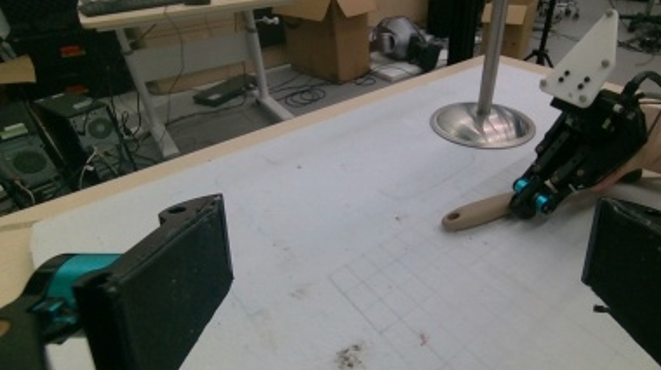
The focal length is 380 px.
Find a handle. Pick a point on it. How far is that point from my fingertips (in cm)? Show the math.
Where the fingertips would meet: at (401, 216), depth ≈ 11.4 cm
Handle: at (477, 214), depth ≈ 37.1 cm
Forward = object depth - fingertip depth = 37.1 - 11.4 = 25.7 cm
Right of the fingertips ≈ 9.7 cm
Down from the fingertips ≈ 1.6 cm
Straight-line distance = sqrt(forward^2 + right^2 + down^2) = sqrt(25.7^2 + 9.7^2 + 1.6^2) = 27.5 cm
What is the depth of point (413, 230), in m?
0.376
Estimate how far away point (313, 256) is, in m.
0.351
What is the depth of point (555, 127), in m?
0.368
